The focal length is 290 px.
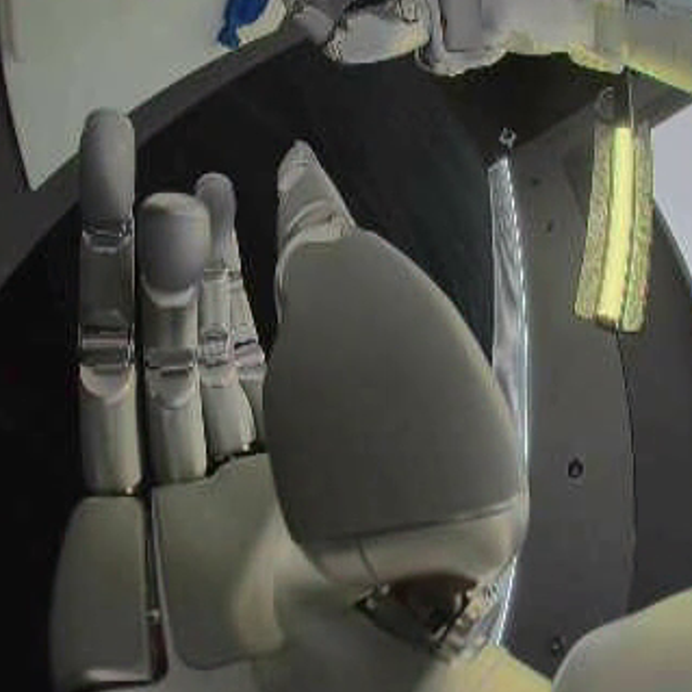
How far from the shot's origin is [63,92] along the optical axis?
0.306 feet

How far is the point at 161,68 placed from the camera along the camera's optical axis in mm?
177

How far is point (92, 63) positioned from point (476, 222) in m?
2.27

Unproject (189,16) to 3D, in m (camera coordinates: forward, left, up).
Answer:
(0.152, 0.126, 0.219)

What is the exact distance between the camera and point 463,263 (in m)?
1.67

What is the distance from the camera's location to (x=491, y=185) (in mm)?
2526

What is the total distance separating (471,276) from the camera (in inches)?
70.21

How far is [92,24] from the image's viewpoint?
0.08m

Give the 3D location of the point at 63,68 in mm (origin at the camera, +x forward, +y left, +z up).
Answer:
(80, 161, 123)

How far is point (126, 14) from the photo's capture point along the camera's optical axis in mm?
95

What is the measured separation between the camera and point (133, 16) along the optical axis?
10.1 cm

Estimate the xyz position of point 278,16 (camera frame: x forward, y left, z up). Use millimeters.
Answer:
(307, 88, 392)

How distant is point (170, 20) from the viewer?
0.14 m
